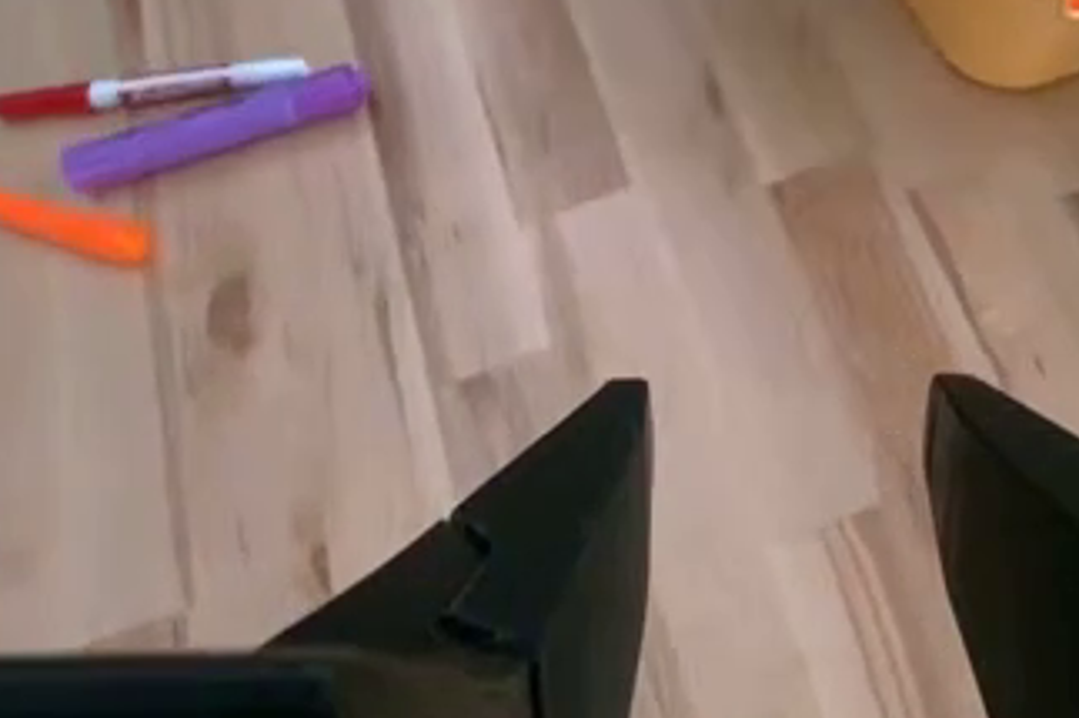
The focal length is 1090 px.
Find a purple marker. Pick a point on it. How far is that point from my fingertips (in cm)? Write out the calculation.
Where the fingertips would meet: pixel (799, 418), depth ≈ 10.9 cm
Purple marker: pixel (155, 148), depth ≈ 41.6 cm
Forward = object depth - fingertip depth = 41.6 - 10.9 = 30.7 cm
Right of the fingertips ≈ -21.8 cm
Down from the fingertips ≈ -5.1 cm
Total distance = √(forward² + right² + down²) = √(30.7² + (-21.8)² + (-5.1)²) = 38.0 cm
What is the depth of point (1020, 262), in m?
0.361
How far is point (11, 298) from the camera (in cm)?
40.9
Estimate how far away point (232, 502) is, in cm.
35.9
